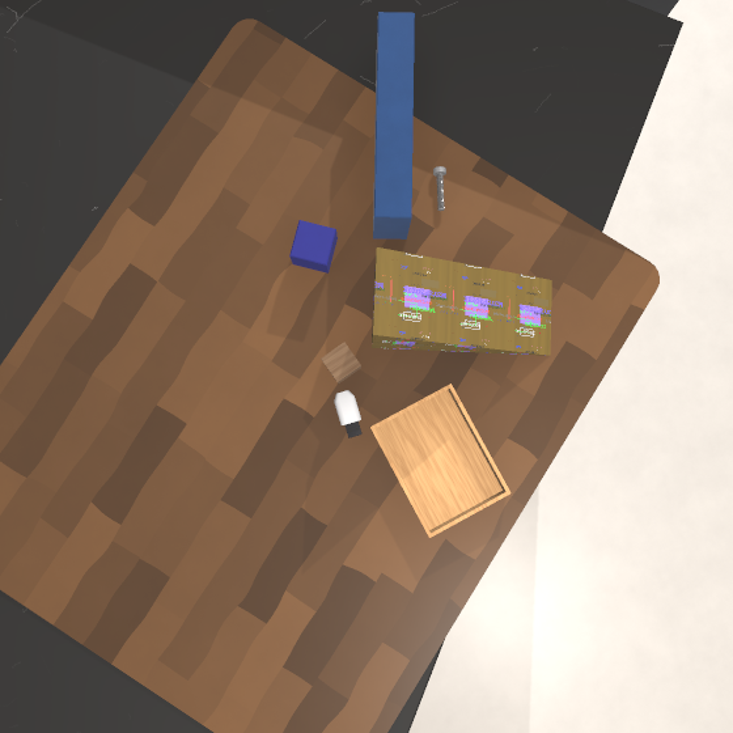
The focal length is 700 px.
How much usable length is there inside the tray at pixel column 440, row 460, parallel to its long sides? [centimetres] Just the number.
9.8
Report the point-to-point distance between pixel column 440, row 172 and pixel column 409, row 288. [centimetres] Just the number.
13.5
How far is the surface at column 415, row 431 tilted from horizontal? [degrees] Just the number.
0
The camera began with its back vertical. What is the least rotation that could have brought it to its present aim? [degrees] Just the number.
85
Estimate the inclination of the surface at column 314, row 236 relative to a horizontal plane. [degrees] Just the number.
0
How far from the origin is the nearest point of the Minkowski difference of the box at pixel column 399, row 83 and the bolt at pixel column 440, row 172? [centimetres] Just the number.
2.2
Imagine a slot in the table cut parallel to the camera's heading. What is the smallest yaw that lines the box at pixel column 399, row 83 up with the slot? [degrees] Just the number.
3
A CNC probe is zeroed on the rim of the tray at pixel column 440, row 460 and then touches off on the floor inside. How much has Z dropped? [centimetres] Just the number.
1.5
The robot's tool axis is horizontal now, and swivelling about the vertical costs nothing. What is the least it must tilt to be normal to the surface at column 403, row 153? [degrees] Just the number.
90
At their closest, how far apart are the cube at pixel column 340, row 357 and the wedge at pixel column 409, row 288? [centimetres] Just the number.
1.7
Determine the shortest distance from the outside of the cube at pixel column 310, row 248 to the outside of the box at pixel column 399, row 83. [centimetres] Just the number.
3.1
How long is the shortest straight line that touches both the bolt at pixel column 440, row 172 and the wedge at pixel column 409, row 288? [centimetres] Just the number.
5.7
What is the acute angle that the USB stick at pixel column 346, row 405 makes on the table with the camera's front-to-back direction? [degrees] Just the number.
21
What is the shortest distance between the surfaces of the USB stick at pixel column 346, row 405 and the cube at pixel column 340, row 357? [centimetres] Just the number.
0.8
